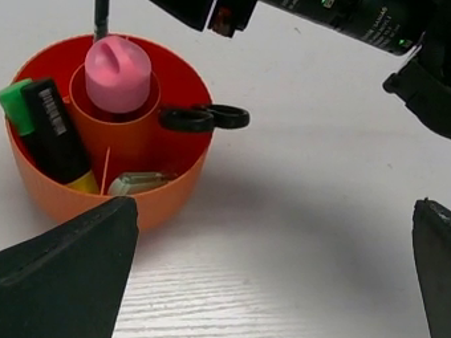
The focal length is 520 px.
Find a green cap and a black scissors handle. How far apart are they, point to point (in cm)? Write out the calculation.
Green cap: pixel (11, 98), depth ≈ 35.0 cm
Black scissors handle: pixel (204, 118), depth ≈ 36.4 cm
Difference in the image plane ≈ 13.0 cm
Depth difference = 36.4 - 35.0 = 1.4 cm
Total distance = √(difference in the image plane² + depth difference²) = √(13.0² + 1.4²) = 13.1 cm
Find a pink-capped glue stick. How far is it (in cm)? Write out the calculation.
Location: (117, 62)
Edges: (118, 36), (118, 114)
Apparent size = 114 - 36 = 78 px
Actual size ≈ 5.2 cm
Depth = focal length × actual size / apparent size = 520 × 5.2 / 78 = 34.7 cm
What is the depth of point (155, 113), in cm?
37.3
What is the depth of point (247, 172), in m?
0.50
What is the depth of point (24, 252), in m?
0.10
